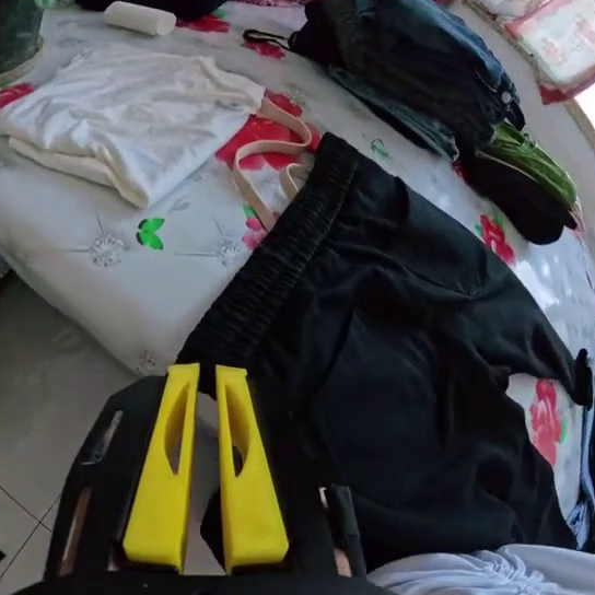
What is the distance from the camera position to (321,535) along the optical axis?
0.06m

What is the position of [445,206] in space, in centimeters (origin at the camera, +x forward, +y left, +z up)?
(52.5, -26.6, 16.7)

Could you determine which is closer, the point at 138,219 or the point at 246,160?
the point at 138,219

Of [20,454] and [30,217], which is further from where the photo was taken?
[20,454]

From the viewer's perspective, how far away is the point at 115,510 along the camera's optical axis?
1.94 inches

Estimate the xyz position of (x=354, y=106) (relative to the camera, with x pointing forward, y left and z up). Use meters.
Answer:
(0.521, -0.121, 0.347)

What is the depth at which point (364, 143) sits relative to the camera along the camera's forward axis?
0.48 metres

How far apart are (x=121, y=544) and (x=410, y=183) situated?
1.833 ft

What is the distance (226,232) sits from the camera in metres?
0.30

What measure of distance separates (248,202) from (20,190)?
0.24 m

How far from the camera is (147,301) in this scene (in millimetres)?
238

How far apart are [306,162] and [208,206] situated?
0.525 feet

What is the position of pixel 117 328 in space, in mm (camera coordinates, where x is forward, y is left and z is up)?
(233, 153, -22)

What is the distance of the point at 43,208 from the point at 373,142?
480 millimetres

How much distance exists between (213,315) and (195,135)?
21.9 cm

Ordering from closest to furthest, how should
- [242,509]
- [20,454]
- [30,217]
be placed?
[242,509]
[30,217]
[20,454]

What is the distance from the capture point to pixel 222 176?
32.7 centimetres

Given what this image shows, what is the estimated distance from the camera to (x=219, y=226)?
0.968 ft

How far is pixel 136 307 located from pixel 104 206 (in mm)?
108

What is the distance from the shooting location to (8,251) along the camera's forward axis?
224mm

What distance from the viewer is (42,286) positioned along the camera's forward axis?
23.6 cm

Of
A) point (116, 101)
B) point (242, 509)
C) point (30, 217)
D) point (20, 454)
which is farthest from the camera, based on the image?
point (20, 454)
